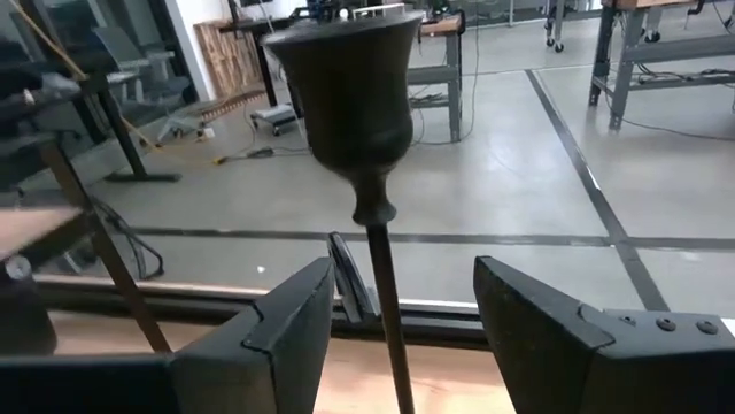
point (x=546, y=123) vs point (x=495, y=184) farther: point (x=546, y=123)
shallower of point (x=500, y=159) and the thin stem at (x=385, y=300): the thin stem at (x=385, y=300)
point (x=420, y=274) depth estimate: 160 cm
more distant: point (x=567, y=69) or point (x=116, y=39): point (x=567, y=69)
